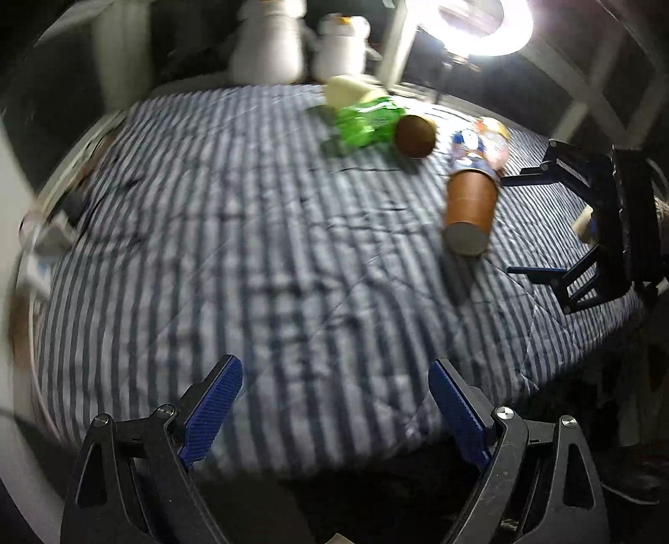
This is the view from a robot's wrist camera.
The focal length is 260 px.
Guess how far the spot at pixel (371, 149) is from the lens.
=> 0.351 m.
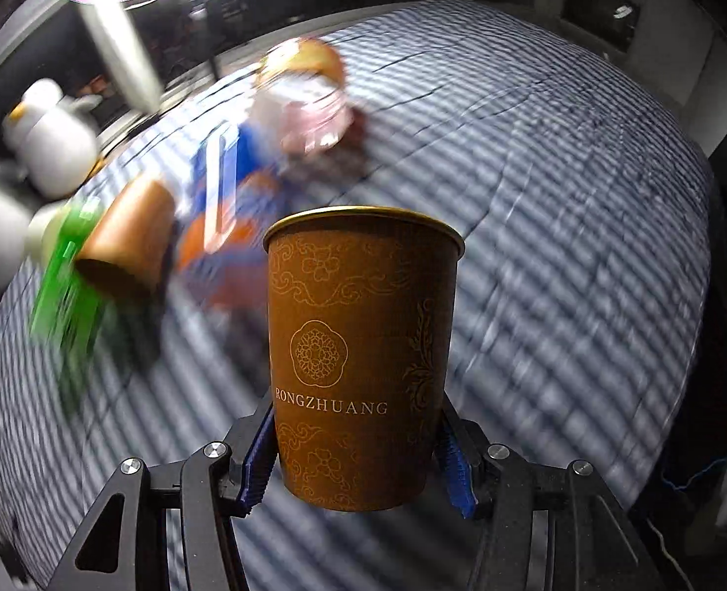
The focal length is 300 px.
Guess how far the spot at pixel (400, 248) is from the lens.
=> 0.079 m.
